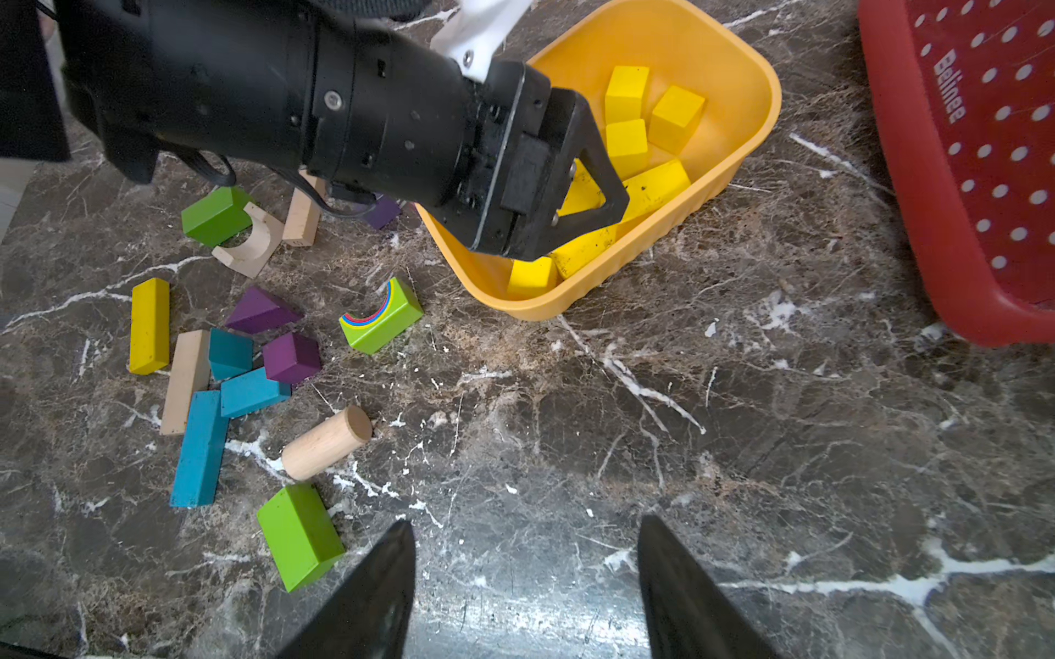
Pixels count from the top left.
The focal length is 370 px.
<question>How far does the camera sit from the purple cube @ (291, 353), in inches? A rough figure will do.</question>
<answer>I'd say 12 inches.</answer>
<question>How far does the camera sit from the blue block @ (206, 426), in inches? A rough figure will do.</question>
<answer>I'd say 13 inches.</answer>
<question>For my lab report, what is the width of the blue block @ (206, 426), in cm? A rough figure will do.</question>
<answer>3 centimeters wide.</answer>
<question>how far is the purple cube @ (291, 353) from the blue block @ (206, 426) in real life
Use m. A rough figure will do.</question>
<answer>Looks like 0.10 meters.</answer>
